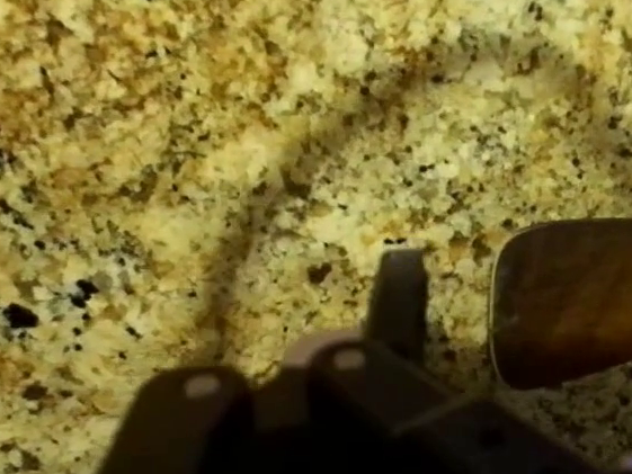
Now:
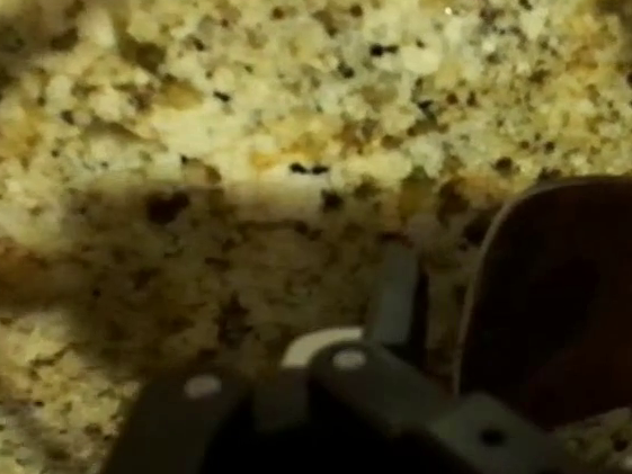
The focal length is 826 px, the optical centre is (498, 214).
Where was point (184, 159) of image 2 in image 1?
[326, 244]
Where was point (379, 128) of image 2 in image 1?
[431, 212]
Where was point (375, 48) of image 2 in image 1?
[422, 168]
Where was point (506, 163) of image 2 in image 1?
[509, 222]
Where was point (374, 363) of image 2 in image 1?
on the gripper
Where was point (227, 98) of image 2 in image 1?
[345, 207]
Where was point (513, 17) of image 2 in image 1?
[496, 138]
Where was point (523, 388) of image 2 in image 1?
[537, 357]
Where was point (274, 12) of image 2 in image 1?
[364, 157]
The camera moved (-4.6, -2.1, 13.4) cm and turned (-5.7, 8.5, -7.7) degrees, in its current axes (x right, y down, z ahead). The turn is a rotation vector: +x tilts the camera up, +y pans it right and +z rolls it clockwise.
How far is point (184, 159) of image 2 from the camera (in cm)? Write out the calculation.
In image 1: (326, 244)
Lens distortion: small
Without the rotation = (326, 244) rotated by (5.7, -8.5, 7.7) degrees = (196, 128)
Disparity in y = 128 - 159 = -31 px
Pixels from centre = 128 - 214 = -86 px
Depth = (focal length * move down - pixels from centre * move ahead) / disparity = (826 * (-2.1) - (-86) * 13.4) / (-31) = (-1734.6 - (-1152.4)) / (-31) = -582.2 / (-31) = 18.8 cm
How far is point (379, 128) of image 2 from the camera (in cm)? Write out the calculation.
In image 1: (431, 212)
Lens distortion: small
Without the rotation = (431, 212) rotated by (5.7, -8.5, 7.7) degrees = (311, 111)
Disparity in x = 311 - 379 = -68 px
Pixels from centre = 311 - 498 = -187 px
Depth = (focal length * move right - pixels from centre * move ahead) / disparity = (826 * (-4.6) - (-187) * 13.4) / (-68) = (-3799.6 - (-2505.8)) / (-68) = -1293.8 / (-68) = 19.0 cm
